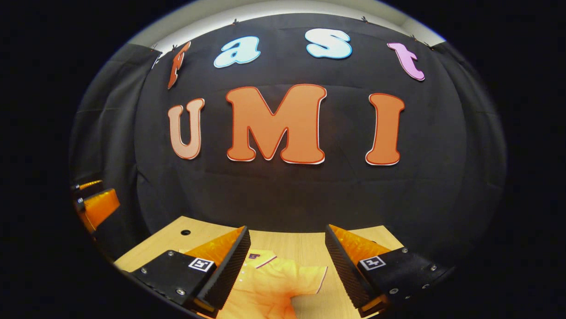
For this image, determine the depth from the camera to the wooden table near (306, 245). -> Around 0.468 m.
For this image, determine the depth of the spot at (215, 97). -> Around 0.477 m.
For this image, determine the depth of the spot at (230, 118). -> Around 0.486 m.
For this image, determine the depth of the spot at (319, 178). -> Around 0.496 m.
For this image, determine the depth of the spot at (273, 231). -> Around 0.582 m.
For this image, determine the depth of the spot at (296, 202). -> Around 0.532 m.
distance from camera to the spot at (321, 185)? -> Around 0.503 m.
